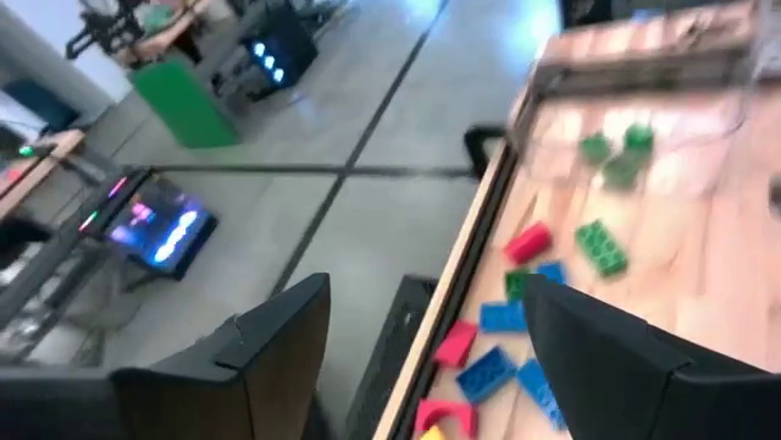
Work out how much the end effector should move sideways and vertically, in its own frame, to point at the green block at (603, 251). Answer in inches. right 9.1; down 5.1
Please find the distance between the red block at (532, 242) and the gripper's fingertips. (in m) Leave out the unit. 0.418
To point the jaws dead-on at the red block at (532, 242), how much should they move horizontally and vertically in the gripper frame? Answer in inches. right 6.4; down 5.3
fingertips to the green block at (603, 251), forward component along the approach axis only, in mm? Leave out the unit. 320
